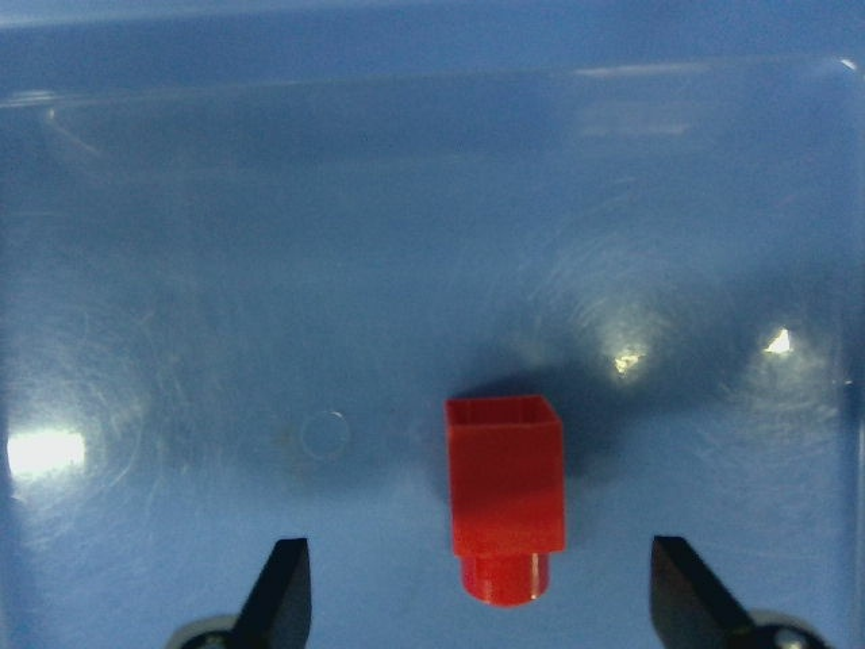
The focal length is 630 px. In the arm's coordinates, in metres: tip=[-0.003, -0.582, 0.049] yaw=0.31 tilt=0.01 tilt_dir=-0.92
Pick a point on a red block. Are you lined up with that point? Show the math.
Red block: at (506, 453)
Where the gripper would land: (481, 531)
Gap right in the image ≈ 0.007 m
Gap up in the image ≈ 0.021 m
Image right, in the arm's axes = (cos(yaw), sin(yaw)) = (cos(0.31), sin(0.31)) = (0.952, 0.305)
Image up, in the arm's axes = (-sin(yaw), cos(yaw)) = (-0.305, 0.952)
Move = gap right × image right + gap up × image up = 0.007 × (0.952, 0.305) + 0.021 × (-0.305, 0.952) = (0.000, 0.022) m
Goal = tip + move = (-0.003, -0.582) + (0.000, 0.022) = (-0.003, -0.560) m
Length of the move = √(0.000² + 0.022²) = 0.022 m
Lined up (within 0.02 m)? 0.022 ≥ 0.02, so no
